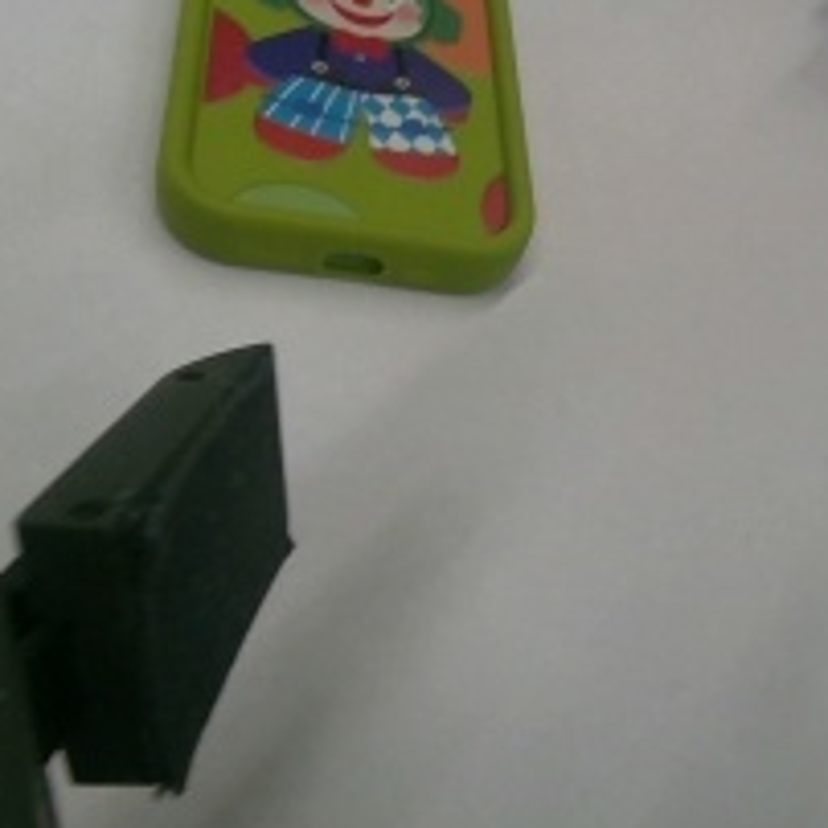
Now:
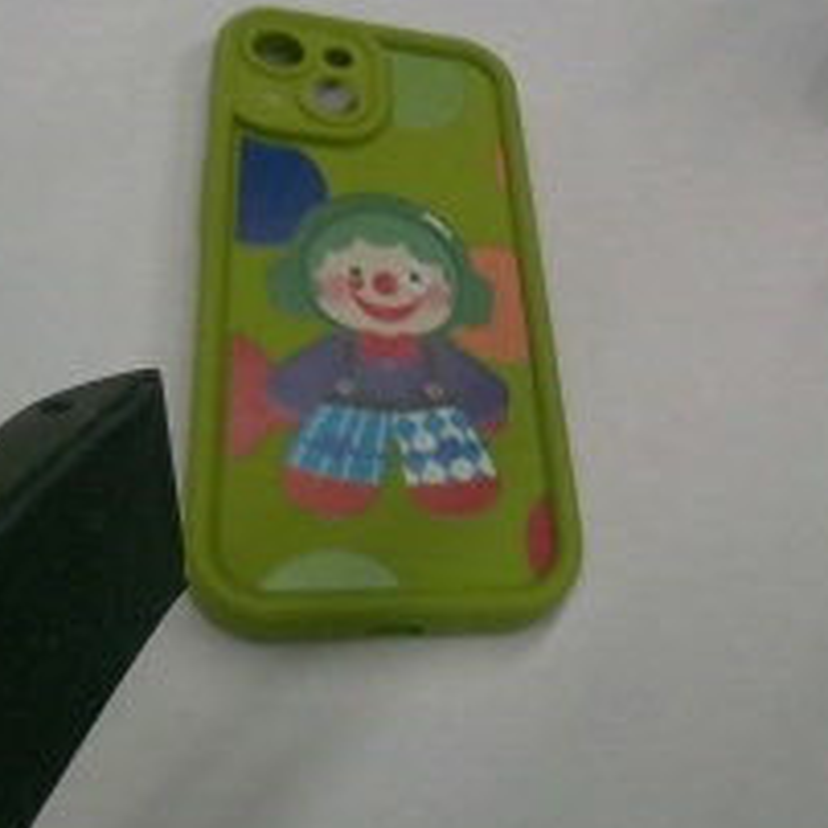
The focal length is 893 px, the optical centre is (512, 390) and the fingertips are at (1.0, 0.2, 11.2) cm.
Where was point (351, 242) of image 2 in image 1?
out of view
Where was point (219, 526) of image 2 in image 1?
[193, 150]
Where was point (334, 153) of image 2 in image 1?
out of view
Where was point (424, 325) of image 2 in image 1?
[395, 34]
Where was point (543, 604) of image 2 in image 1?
[495, 256]
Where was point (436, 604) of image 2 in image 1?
[394, 236]
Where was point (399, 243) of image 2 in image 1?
out of view
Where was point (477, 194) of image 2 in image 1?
out of view
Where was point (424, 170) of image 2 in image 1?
out of view
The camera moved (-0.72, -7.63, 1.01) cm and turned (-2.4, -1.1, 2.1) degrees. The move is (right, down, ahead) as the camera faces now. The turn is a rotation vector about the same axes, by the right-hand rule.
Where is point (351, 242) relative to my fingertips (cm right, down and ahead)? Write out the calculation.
Match in image 1: out of view, so can't triangulate
Depth ≈ 19.6 cm
Right of the camera = (x − centre x) × depth / focal length = (351 − 512) × 19.6 / 893 = -3.5 cm
Down from the camera = (y − centre y) × depth / focal length = (242 − 390) × 19.6 / 893 = -3.2 cm
From the fingertips = (right, down, depth) − fingertips = (-3.5, -3.2, 19.6) − (1.0, 0.2, 11.2) = (-4.5, -3.4, 8.4) cm
Would the fingertips close on that exact spot? no
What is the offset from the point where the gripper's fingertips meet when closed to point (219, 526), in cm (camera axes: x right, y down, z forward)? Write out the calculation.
Match in image 1: (193, 150)
Lens distortion: small
Without the rotation = (193, 150) rotated by (2.4, 1.1, -2.1) degrees = (199, 123)
Shift in y = 123 − 526 = -403 px
Pixels from centre = 123 − 390 = -267 px
Depth = (focal length × move down − pixels from centre × move ahead) / shift = (893 × (-7.63) − (-267) × 1.01) / (-403) = (-6813.59 − (-269.67)) / (-403) = -6543.92 / (-403) = 16.2 cm
Right of the camera = (x − centre x) × depth / focal length = (219 − 512) × 16.2 / 893 = -5.3 cm
Down from the camera = (y − centre y) × depth / focal length = (526 − 390) × 16.2 / 893 = 2.5 cm
From the fingertips = (right, down, depth) − fingertips = (-5.3, 2.5, 16.2) − (1.0, 0.2, 11.2) = (-6.3, 2.3, 5.0) cm
Would the fingertips close on that exact spot? no
